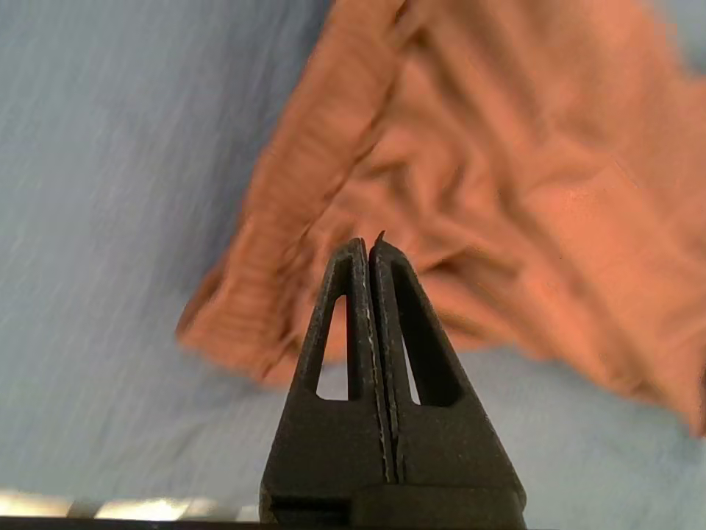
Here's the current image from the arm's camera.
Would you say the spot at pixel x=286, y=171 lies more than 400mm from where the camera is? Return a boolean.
False
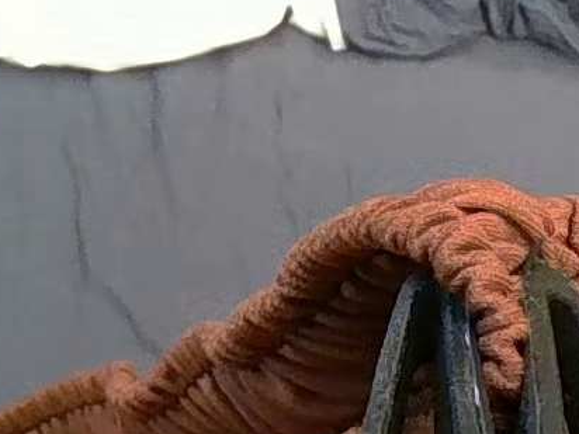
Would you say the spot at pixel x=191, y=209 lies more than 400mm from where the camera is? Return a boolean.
True
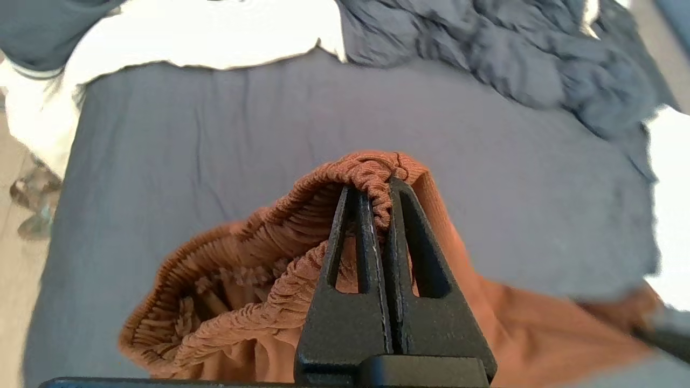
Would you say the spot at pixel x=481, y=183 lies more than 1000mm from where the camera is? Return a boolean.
False
